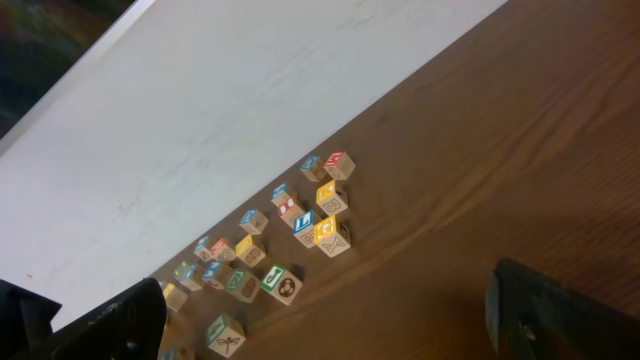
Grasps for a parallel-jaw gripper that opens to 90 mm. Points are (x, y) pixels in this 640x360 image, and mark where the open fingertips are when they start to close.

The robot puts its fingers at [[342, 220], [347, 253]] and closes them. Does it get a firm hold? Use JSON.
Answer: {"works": true}

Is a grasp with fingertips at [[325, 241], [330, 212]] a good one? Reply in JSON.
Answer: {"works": false, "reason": "finger_hits_object"}

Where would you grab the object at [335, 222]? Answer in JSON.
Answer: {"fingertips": [[309, 255], [364, 222]]}

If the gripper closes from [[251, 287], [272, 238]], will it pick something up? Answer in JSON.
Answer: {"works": false, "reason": "slips"}

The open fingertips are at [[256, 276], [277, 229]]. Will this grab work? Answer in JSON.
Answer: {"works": false, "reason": "slips"}

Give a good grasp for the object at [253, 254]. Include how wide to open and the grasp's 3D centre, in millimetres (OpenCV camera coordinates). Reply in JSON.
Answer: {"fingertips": [[241, 265], [268, 242]], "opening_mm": 52, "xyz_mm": [-90, 109, 468]}

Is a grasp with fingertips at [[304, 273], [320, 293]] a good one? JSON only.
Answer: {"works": false, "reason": "misses"}

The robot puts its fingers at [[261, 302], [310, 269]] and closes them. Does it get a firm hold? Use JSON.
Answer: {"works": true}

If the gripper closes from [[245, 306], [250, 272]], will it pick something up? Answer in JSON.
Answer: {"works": true}

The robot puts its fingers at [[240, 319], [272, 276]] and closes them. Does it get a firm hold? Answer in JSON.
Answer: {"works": false, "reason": "misses"}

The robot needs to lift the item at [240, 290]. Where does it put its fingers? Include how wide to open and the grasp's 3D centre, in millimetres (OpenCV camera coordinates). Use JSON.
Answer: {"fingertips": [[231, 308], [261, 268]], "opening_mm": 61, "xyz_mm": [-91, 142, 419]}

